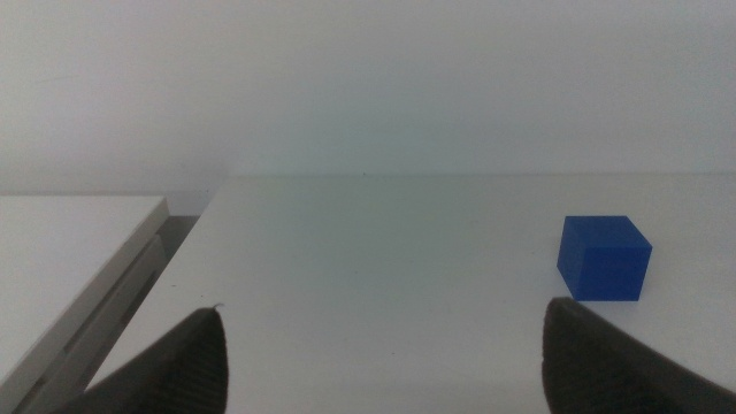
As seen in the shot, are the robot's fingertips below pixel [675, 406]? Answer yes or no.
No.
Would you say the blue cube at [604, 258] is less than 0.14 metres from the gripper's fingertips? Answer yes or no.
No.
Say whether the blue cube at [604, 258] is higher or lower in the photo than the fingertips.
Higher.
